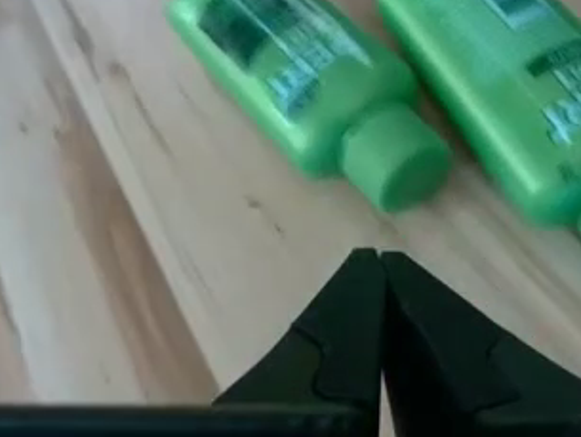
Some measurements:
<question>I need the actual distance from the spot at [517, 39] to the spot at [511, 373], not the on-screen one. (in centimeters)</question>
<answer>9.4</answer>
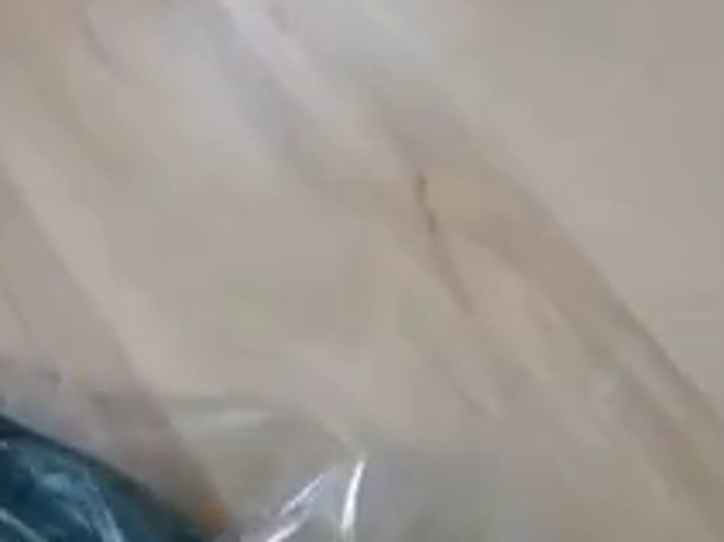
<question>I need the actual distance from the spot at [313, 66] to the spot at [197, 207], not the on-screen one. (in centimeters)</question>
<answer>1.9</answer>
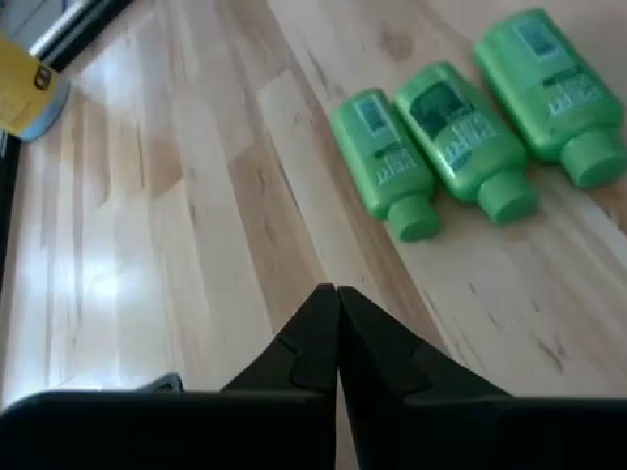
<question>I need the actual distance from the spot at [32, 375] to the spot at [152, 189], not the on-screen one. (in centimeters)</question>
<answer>19.6</answer>
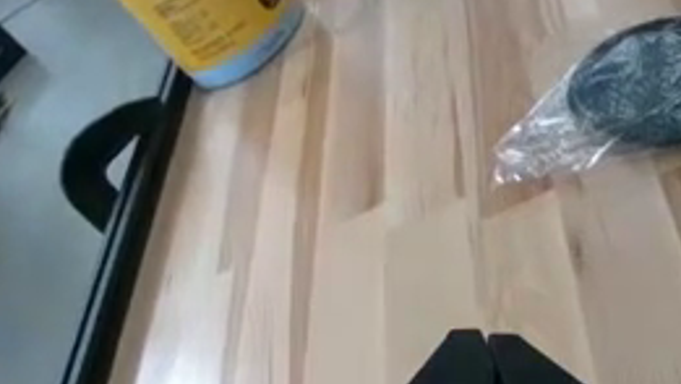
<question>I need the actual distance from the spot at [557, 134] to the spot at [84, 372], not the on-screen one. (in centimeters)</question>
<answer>29.0</answer>
